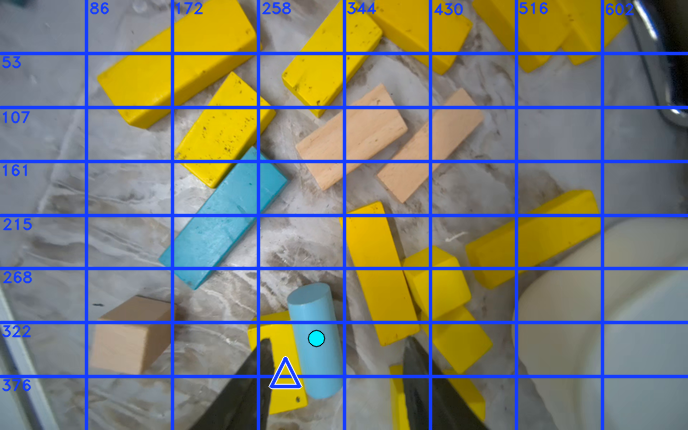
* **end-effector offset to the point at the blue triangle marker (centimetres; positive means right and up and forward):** -3.7, -7.3, +3.8
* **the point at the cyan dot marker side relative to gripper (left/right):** left
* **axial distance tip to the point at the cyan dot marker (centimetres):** 3.7
